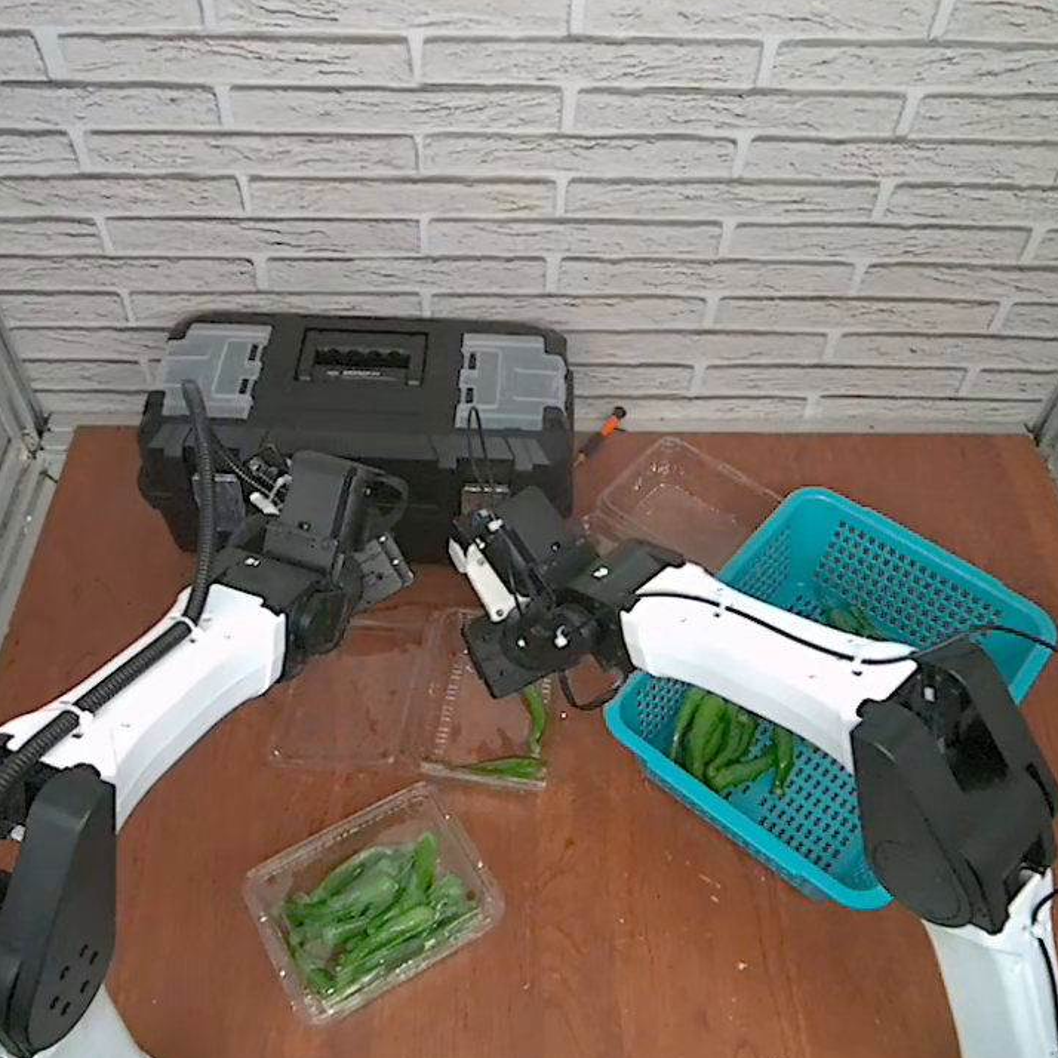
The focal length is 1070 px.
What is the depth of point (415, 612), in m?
1.020
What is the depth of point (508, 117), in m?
0.986
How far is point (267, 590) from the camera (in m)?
0.647
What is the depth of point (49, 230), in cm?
108.1
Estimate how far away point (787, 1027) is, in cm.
83.0
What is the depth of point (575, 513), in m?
1.061
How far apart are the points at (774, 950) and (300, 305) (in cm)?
77.8
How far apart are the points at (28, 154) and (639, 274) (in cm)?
61.0
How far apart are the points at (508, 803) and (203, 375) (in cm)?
48.9
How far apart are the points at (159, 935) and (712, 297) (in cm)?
81.9
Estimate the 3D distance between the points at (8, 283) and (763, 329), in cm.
81.1
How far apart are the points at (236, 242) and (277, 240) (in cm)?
4.4
